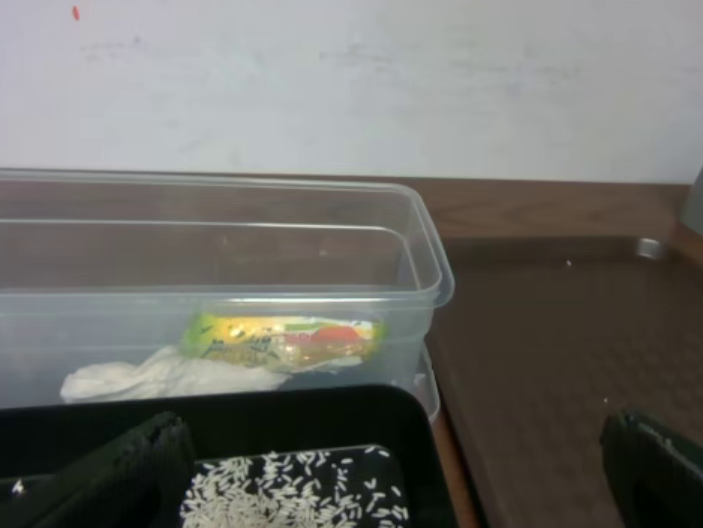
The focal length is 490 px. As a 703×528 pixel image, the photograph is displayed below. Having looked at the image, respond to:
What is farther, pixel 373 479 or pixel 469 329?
pixel 469 329

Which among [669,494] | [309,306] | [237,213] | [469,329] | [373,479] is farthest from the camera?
[469,329]

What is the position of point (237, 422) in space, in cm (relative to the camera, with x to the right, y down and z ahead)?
(-5.9, 8.3, 26.0)

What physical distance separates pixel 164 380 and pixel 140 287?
0.114 meters

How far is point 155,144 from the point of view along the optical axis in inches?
22.29

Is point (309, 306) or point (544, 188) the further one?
point (544, 188)

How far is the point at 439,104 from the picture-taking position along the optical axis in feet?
1.840

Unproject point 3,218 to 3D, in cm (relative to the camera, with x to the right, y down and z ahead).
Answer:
(-22.3, -2.9, 33.2)

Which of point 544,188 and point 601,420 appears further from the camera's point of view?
point 544,188

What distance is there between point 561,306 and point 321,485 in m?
0.247

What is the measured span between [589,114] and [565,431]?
0.442m

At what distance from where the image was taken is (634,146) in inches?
23.81

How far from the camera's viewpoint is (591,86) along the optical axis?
0.560 m

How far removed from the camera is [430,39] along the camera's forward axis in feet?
1.718

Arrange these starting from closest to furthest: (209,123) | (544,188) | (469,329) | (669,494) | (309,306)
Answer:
(669,494) < (309,306) < (469,329) < (209,123) < (544,188)

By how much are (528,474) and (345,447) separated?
0.338 feet

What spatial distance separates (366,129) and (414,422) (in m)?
0.398

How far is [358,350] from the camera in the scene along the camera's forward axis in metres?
0.287

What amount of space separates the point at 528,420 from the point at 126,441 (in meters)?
0.267

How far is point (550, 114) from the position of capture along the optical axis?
57.6 cm

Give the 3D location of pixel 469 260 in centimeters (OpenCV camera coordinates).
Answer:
(11.1, -0.3, 44.8)

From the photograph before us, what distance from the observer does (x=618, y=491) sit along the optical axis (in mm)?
84

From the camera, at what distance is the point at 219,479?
10.10 inches
